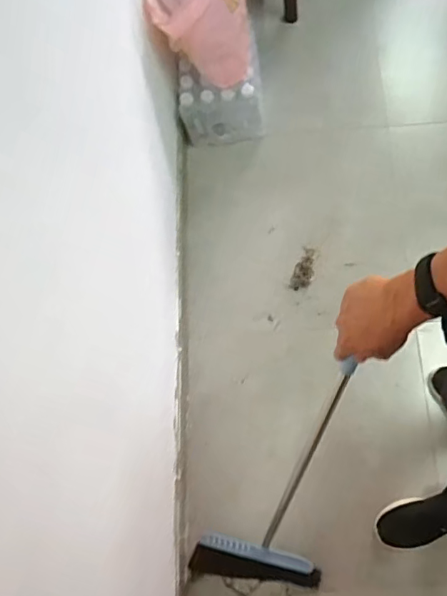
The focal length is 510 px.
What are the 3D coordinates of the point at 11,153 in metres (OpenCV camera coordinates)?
(-0.492, -0.346, 1.304)

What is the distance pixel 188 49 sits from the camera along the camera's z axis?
1.277m

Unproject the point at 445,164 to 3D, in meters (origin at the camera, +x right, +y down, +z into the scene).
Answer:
(0.686, -0.412, 1.498)

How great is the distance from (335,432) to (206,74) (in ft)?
3.151

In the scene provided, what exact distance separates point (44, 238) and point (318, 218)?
719 millimetres

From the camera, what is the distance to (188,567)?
114.9 centimetres

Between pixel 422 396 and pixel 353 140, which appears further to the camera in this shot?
pixel 353 140

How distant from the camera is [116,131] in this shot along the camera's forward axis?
1.368 m

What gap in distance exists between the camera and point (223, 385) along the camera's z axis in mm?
1290

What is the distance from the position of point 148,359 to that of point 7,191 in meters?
0.508

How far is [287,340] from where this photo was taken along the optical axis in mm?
1321

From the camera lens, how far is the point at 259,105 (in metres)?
1.471

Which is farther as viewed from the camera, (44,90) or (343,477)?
(44,90)

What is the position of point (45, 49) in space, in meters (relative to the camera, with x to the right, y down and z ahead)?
(-0.415, -0.596, 1.300)

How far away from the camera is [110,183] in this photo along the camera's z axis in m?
1.364

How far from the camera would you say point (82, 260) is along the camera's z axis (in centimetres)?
129.0

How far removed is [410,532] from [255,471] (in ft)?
1.222

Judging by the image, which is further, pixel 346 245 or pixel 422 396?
pixel 346 245

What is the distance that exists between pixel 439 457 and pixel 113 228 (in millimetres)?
979

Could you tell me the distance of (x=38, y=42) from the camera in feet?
4.250

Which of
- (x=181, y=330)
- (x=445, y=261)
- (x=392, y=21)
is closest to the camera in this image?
(x=445, y=261)

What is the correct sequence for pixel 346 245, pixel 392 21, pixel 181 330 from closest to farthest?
pixel 181 330 → pixel 346 245 → pixel 392 21

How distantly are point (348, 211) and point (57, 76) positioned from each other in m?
0.828
